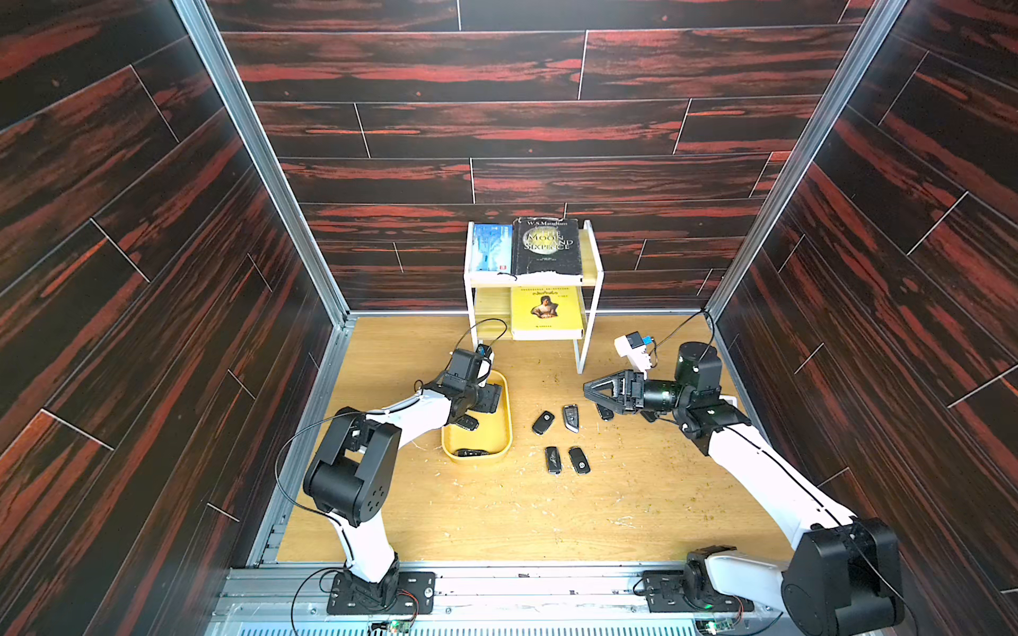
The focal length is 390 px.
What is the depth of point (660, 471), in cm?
91.6
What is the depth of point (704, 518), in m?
0.847
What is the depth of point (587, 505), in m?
0.866
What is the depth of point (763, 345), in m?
1.021
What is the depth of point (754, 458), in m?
0.523
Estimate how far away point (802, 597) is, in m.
0.435
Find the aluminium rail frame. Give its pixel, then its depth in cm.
(586, 597), 76.6 cm
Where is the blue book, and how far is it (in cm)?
(494, 257), 86.3 cm
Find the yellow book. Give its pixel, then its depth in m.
(537, 313), 0.966 m
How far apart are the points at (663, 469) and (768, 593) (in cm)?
40.2
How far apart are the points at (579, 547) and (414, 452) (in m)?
0.431
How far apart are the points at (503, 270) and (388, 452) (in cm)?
47.4
